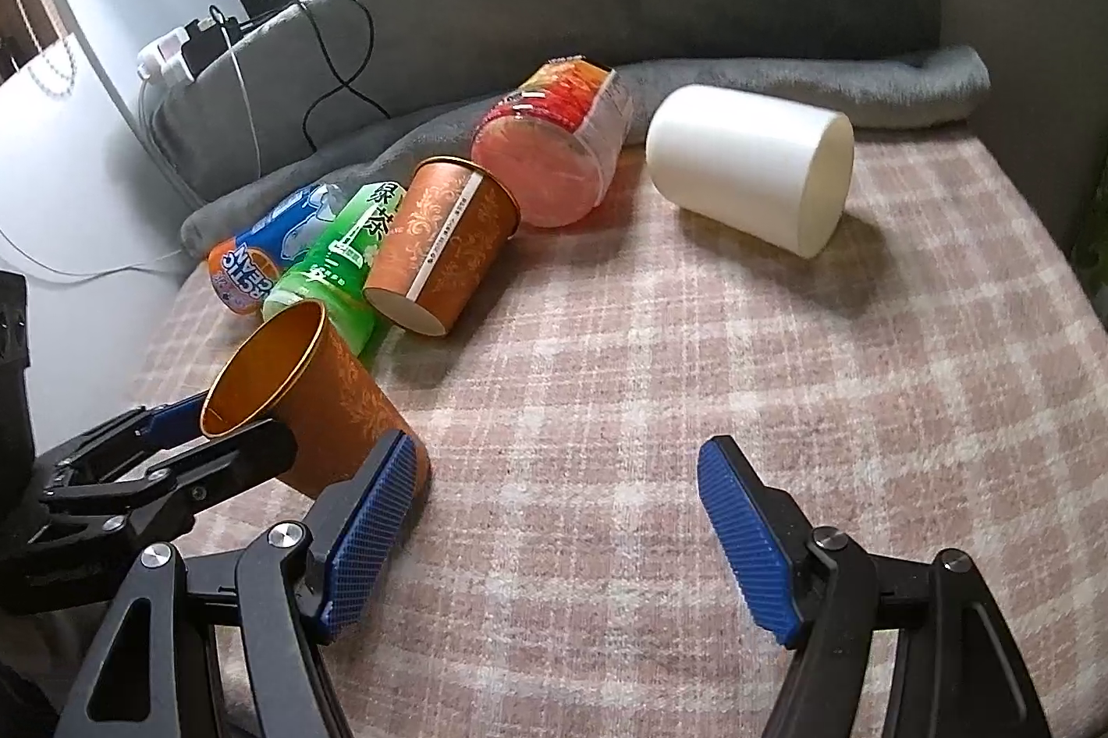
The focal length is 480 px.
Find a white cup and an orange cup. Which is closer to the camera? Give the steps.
White cup: pixel (764, 166), depth ~ 18.8 cm
Orange cup: pixel (456, 218), depth ~ 24.5 cm
Depths: 18.8 < 24.5
Closer: white cup
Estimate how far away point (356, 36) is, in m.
0.330
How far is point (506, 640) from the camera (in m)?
0.148
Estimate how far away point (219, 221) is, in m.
0.450
